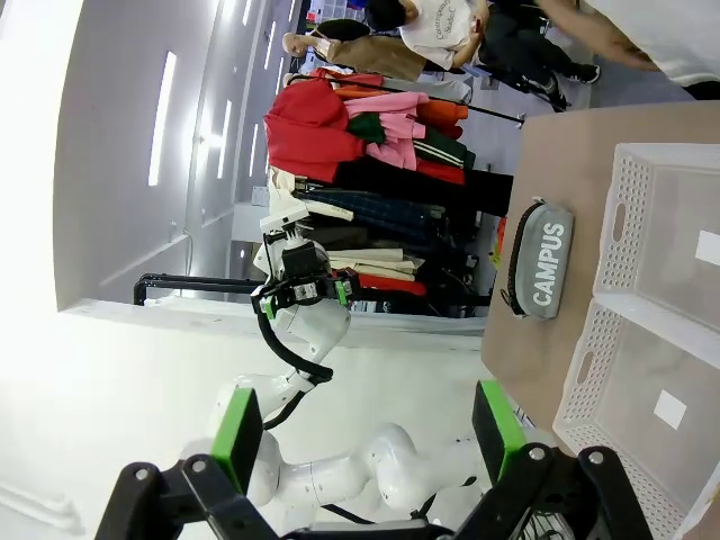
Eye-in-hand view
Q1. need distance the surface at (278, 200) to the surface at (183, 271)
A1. 2200 millimetres

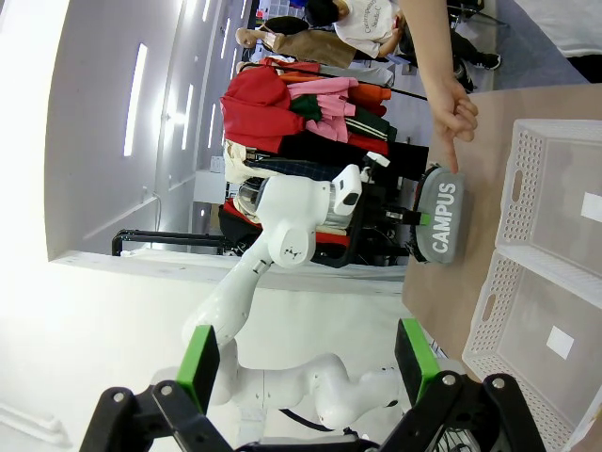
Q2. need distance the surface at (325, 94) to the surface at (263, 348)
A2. 1463 millimetres

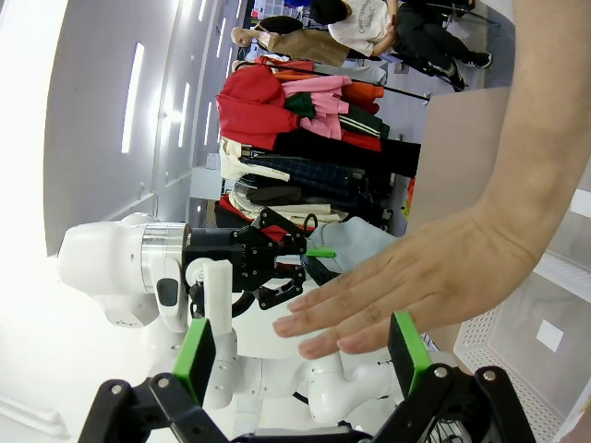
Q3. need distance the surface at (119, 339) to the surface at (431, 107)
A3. 2015 millimetres

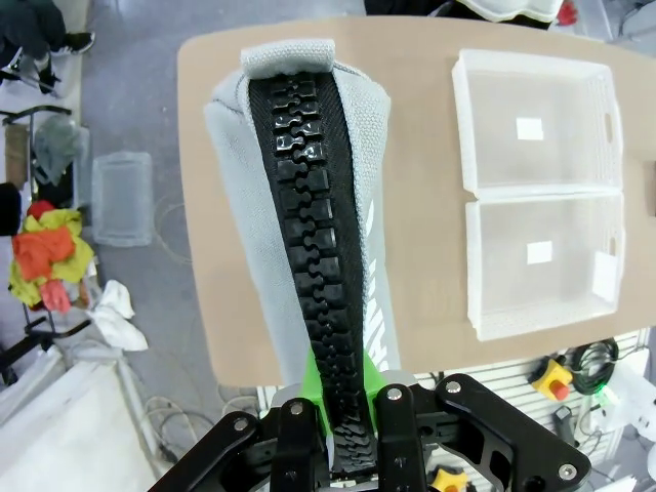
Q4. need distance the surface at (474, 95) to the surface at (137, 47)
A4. 1336 millimetres

